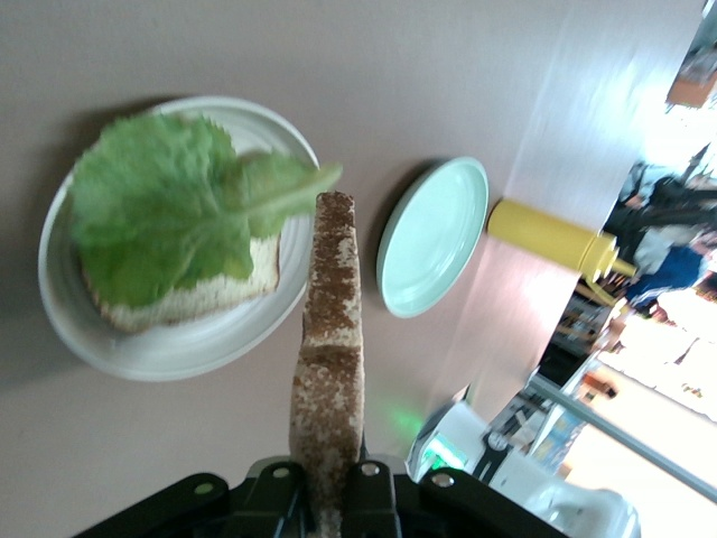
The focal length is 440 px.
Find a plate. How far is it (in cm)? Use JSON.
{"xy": [429, 240], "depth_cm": 54.4}
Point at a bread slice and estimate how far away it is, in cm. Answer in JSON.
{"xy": [327, 392], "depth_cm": 11.2}
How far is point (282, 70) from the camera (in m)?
0.300
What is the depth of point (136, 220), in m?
0.234
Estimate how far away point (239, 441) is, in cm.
45.0
